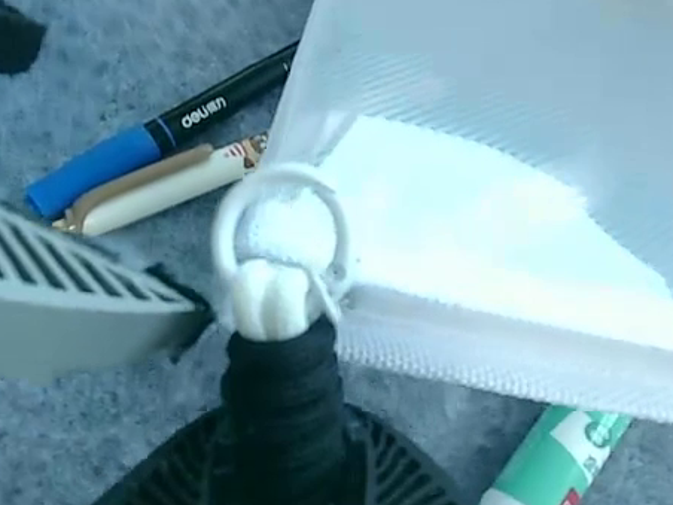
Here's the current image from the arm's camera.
Which one is deeper in the image, the tube near (551, 475) or pixel (127, 26)? Answer: pixel (127, 26)
Identify whichever of pixel (131, 186) and pixel (288, 438) lies farther from the camera. Answer: pixel (131, 186)
Is pixel (253, 472) or pixel (362, 97) the nearer one? Answer: pixel (253, 472)
Camera distance of pixel (282, 440)? Answer in centimeters. Roughly is fine. Answer: 10 cm
please estimate depth for pixel (85, 215)
Answer in centimeters. Roughly is fine. Answer: 19 cm
How far is it from pixel (85, 215) over to pixel (288, 438)? Answer in centimeters. Roughly is fine. Answer: 12 cm
